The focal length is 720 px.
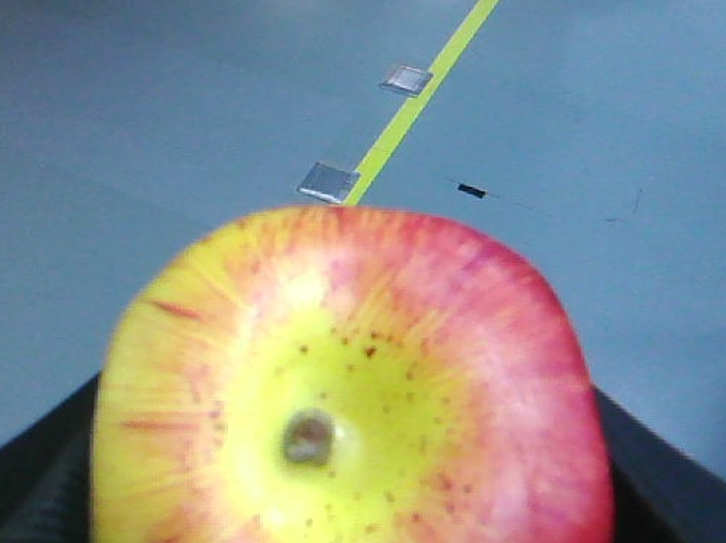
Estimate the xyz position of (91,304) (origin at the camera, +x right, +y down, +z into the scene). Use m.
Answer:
(-0.573, 0.069, 1.519)

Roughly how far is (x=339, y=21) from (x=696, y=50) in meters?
1.03

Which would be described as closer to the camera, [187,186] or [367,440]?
[367,440]

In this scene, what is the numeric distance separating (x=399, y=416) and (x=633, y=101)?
6.582 ft

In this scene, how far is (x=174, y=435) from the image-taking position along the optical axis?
0.288 feet

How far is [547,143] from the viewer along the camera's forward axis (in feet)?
5.94

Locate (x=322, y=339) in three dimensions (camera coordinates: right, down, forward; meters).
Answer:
(-0.005, 0.009, 0.096)

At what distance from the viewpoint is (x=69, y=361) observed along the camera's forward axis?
1.44 metres

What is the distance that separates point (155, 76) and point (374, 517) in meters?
2.11

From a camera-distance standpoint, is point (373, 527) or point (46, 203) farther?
point (46, 203)

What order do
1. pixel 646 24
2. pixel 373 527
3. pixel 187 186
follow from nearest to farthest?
1. pixel 373 527
2. pixel 187 186
3. pixel 646 24

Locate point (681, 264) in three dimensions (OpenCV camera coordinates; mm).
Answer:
(677, -15, 1563)

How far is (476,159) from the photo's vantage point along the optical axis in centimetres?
177.8

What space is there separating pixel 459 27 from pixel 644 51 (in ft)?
1.74

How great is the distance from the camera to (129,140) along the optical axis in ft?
6.06

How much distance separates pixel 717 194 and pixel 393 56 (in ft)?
3.06

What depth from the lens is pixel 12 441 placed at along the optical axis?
0.320 feet

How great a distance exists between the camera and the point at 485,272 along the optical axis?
0.330ft

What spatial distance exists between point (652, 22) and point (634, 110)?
43.2 cm

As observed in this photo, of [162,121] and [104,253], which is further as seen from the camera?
[162,121]

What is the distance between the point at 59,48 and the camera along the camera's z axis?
2.11m

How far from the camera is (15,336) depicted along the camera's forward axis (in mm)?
1473

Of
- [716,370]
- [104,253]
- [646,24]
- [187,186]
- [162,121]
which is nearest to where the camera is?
[716,370]
